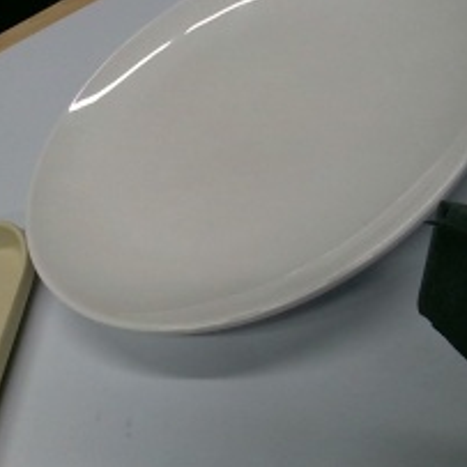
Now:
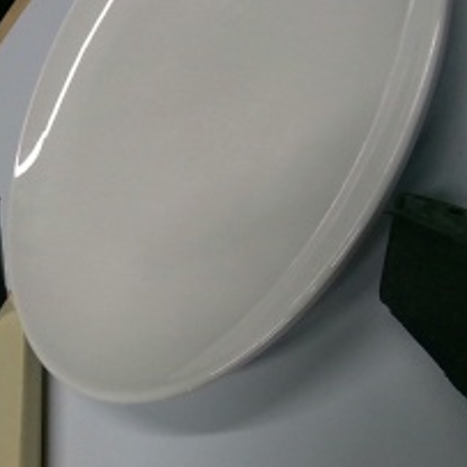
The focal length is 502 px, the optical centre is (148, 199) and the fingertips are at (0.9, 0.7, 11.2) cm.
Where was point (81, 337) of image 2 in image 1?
[86, 264]
